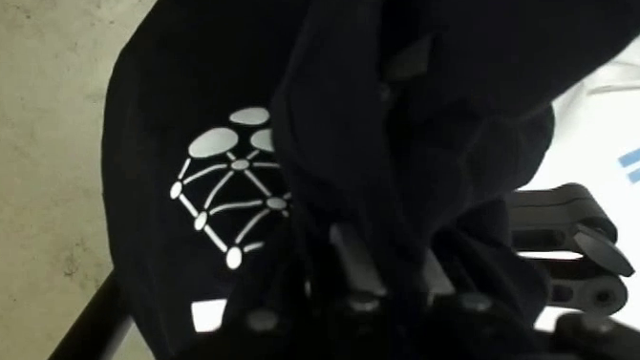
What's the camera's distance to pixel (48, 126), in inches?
The depth is 56.3 inches.
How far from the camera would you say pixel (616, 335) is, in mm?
It's roughly 125 millimeters from the lens.
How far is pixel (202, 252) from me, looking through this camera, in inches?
Around 8.9 inches.
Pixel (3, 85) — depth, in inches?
Close to 55.3 inches.
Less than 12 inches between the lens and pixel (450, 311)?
Yes.
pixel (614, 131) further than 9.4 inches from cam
Yes.
